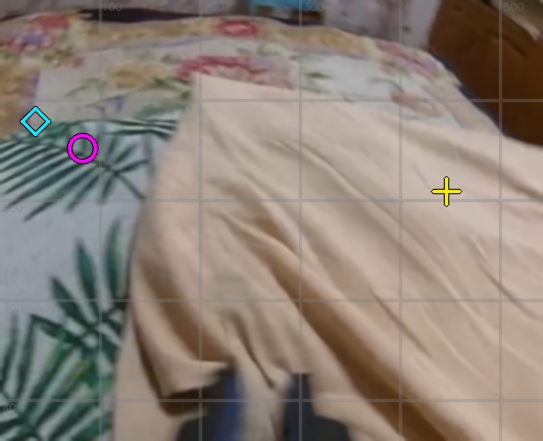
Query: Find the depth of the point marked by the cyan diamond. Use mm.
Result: The z-distance from the camera to the point marked by the cyan diamond is 634 millimetres.
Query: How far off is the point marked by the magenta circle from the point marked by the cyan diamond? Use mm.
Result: Going straight from the point marked by the cyan diamond to the point marked by the magenta circle covers 558 millimetres.
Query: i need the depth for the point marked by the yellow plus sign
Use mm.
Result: In camera coordinates, the point marked by the yellow plus sign has a depth of 212 millimetres.
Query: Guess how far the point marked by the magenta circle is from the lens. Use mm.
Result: The point marked by the magenta circle sits 197 millimetres from the camera.
